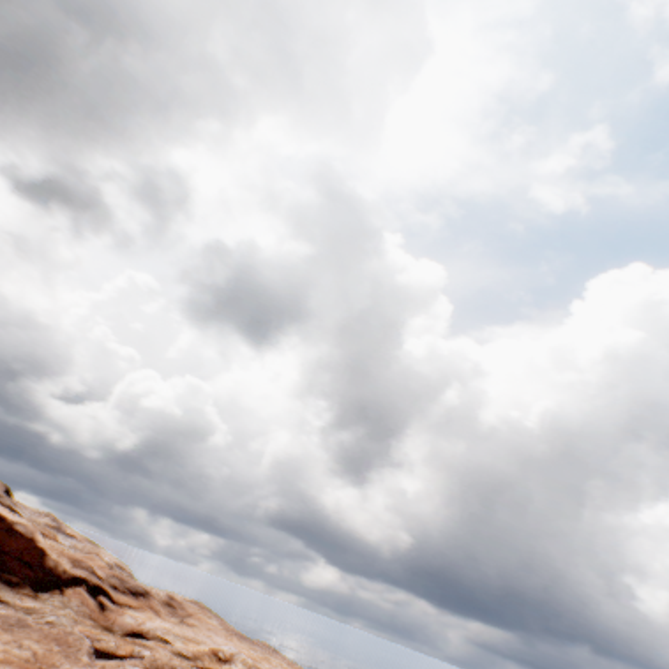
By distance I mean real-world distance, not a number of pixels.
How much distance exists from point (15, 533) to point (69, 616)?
712 cm

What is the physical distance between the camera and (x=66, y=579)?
132ft

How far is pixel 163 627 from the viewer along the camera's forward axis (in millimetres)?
41602

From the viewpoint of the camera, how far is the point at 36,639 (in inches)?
863

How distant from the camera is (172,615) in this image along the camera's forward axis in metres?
47.6

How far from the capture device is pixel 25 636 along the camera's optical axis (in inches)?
862

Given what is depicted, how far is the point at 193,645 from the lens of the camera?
40.8 meters

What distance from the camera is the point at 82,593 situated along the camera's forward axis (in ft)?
131

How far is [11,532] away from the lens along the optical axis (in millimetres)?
38051

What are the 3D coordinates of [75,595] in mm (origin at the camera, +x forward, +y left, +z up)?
(39426, 19291, -19543)

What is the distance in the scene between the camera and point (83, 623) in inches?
1432

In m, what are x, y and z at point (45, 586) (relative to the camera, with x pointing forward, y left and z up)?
(38.78, 21.21, -18.63)

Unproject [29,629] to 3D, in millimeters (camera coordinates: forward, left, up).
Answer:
(22591, 13108, -12728)
